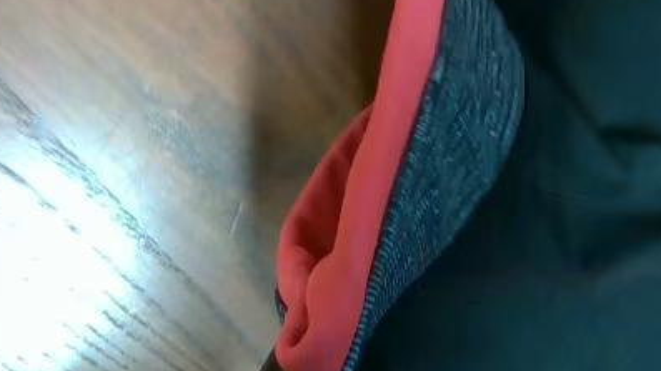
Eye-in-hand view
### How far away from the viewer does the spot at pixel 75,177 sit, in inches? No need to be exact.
The spot at pixel 75,177 sits about 7 inches away.

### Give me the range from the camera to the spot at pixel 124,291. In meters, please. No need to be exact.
Roughly 0.19 meters.

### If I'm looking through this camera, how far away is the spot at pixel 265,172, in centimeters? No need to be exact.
It's about 20 centimeters away.

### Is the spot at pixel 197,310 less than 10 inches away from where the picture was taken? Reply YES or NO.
YES

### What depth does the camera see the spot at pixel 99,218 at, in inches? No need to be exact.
7 inches.

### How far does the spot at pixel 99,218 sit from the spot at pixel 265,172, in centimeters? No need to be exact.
About 6 centimeters apart.

